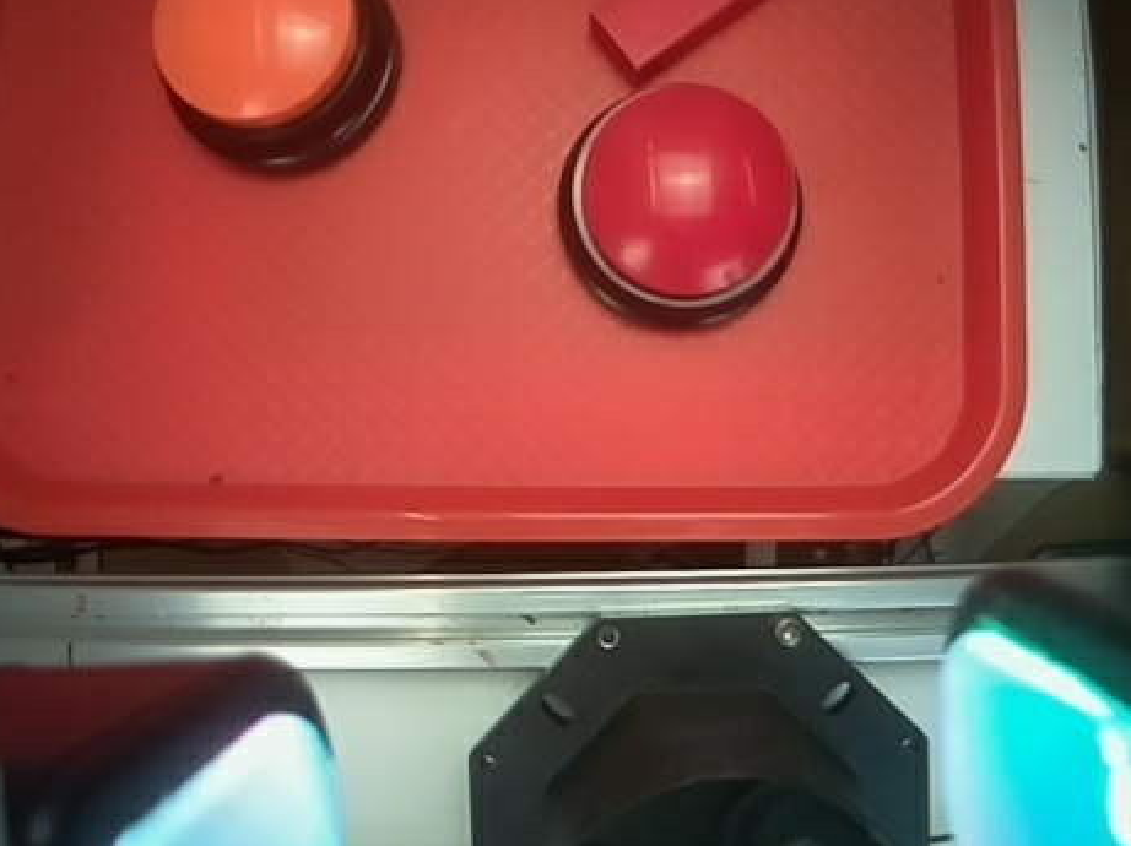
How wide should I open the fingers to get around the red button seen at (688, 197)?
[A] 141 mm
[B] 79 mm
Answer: [B]
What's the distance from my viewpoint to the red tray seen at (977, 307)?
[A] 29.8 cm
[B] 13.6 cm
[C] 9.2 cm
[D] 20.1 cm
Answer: [A]
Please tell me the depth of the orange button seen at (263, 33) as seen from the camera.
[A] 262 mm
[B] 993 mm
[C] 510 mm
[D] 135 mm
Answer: [A]
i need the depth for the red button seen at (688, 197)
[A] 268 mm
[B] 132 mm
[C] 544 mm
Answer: [A]
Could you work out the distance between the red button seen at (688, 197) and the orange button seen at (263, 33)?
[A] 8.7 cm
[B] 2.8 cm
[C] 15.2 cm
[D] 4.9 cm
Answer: [C]
